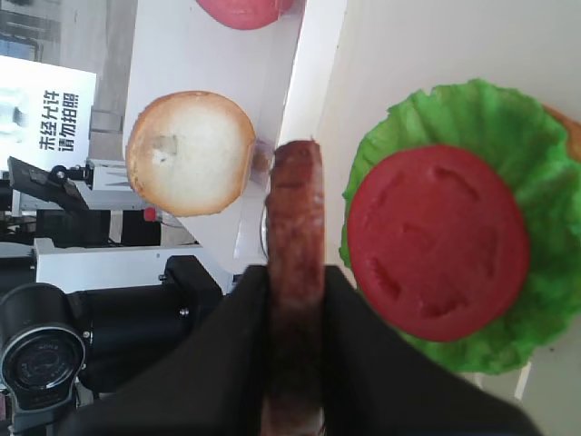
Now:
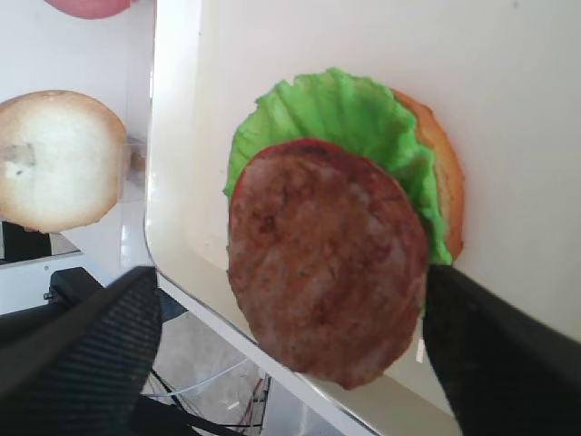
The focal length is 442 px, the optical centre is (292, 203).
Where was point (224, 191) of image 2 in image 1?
[344, 194]
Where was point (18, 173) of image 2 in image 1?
[162, 160]
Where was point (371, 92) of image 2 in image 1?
[517, 103]
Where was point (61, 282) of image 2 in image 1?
[175, 266]
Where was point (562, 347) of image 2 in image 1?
on the gripper
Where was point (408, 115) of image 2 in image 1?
[559, 128]
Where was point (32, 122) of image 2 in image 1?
[179, 117]
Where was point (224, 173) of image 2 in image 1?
[345, 177]
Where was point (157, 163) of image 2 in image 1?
hidden
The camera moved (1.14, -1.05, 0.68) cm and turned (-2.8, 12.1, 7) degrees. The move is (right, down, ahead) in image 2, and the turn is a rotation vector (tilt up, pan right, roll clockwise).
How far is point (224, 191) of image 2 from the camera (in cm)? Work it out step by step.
In image 1: (344, 194)
Lens distortion: small
With the camera's turn undone = (344, 194) rotated by (2.8, -12.1, -7) degrees = (248, 172)
Disparity in x = 248 - 224 = 24 px
Pixels from centre = 248 - 292 = -44 px
Depth = (focal length * move right - pixels from centre * move ahead) / disparity = (442 * 1.14 - (-44) * 0.68) / 24 = (503.88 - (-29.92)) / 24 = 533.8 / 24 = 22.2 cm
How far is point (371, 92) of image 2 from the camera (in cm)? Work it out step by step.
In image 1: (517, 103)
Lens distortion: small
With the camera's turn undone = (517, 103) rotated by (2.8, -12.1, -7) degrees = (398, 69)
Disparity in x = 398 - 371 = 27 px
Pixels from centre = 398 - 292 = 106 px
Depth = (focal length * move right - pixels from centre * move ahead) / disparity = (442 * 1.14 - 106 * 0.68) / 27 = (503.88 - 72.08) / 27 = 431.8 / 27 = 16.0 cm
